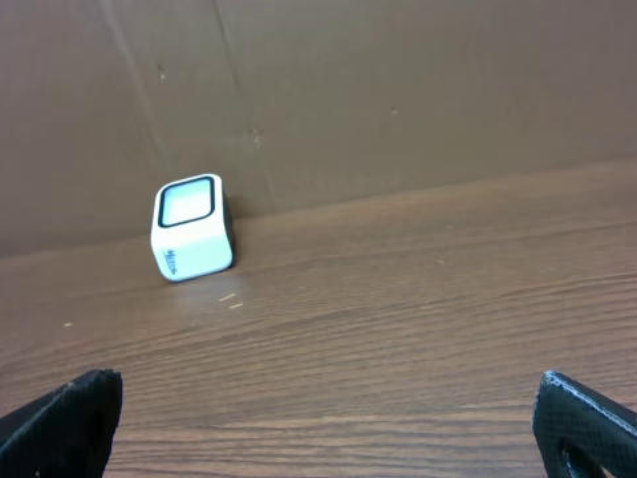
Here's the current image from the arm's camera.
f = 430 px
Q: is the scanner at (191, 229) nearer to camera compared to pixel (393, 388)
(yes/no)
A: no
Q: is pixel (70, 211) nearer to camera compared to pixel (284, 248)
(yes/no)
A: no
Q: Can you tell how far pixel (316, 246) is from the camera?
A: Pixel (316, 246) has a depth from the camera of 52.8 centimetres.
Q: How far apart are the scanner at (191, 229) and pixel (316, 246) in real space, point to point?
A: Going straight from the scanner at (191, 229) to pixel (316, 246) covers 14.9 centimetres.
